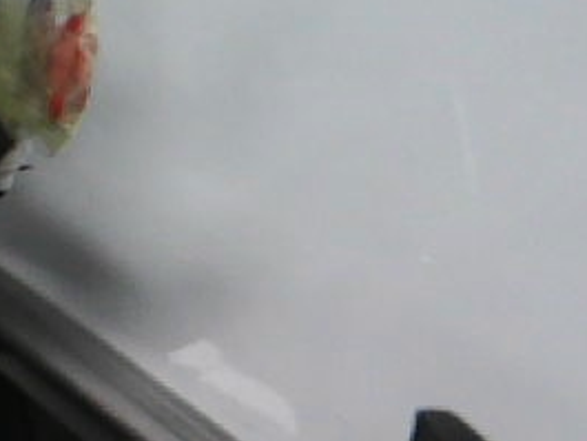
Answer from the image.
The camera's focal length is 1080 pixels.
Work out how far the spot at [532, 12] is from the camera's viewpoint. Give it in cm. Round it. Approx. 33 centimeters.
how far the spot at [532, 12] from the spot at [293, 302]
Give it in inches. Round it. Approx. 4 inches.
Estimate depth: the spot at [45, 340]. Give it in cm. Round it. Approx. 38 centimeters.
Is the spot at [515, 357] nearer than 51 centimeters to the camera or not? Yes.
